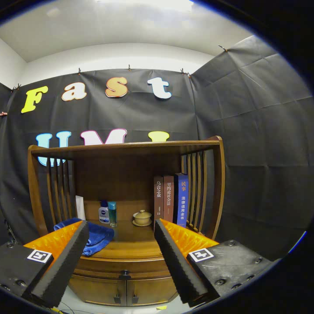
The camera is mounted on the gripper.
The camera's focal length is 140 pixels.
### What's the z-distance of the cabinet at (125, 209) from the camera?
a. 645 millimeters b. 3043 millimeters c. 1401 millimeters
a. 645 millimeters

### I need the actual distance from pixel (15, 188) to pixel (48, 132), not the on-screen one.
a. 352 millimeters b. 654 millimeters c. 102 millimeters d. 190 millimeters
b. 654 millimeters

### How far from the camera would you say pixel (230, 124) is?
a. 2584 millimeters b. 590 millimeters c. 965 millimeters d. 1579 millimeters
c. 965 millimeters

### Compare the depth of the blue towel at (96, 237) and the white card at (80, 207); which is closer to the camera?
a. the blue towel b. the white card
a. the blue towel

